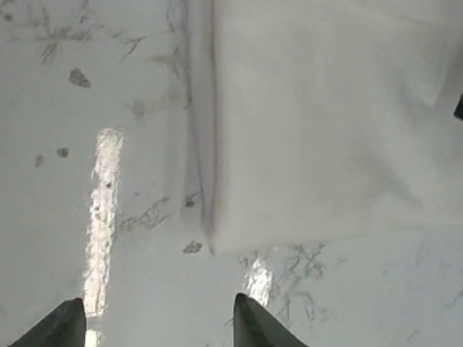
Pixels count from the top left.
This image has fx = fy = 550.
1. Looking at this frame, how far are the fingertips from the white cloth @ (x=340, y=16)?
roughly 20 centimeters
